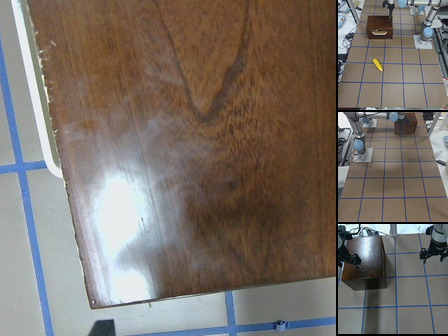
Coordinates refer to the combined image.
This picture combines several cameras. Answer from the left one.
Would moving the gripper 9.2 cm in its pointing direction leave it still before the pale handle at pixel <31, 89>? Yes
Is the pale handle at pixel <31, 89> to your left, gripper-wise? Yes
